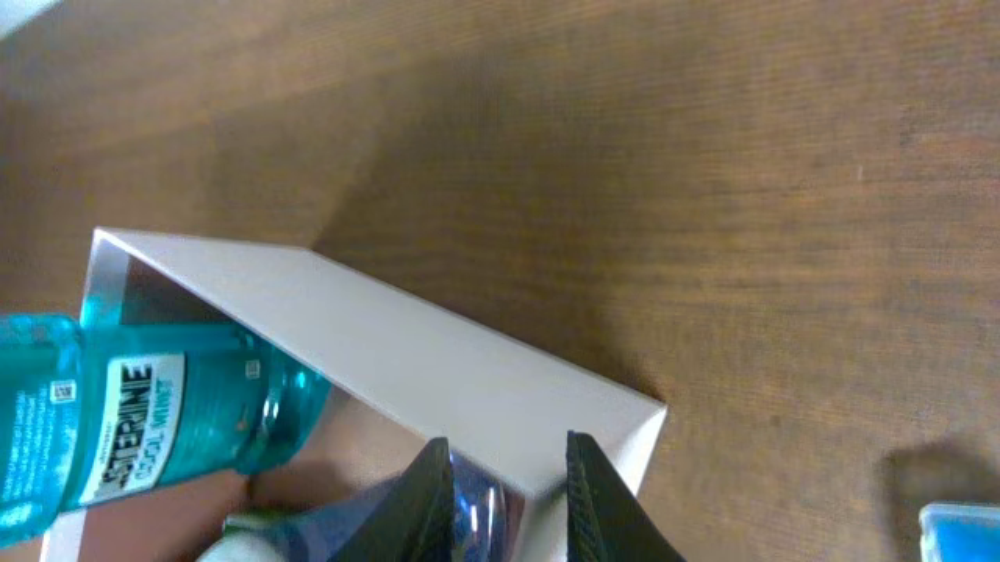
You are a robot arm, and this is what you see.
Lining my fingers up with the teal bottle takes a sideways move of twelve centimetres to the left.
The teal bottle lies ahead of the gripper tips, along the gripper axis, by six centimetres.
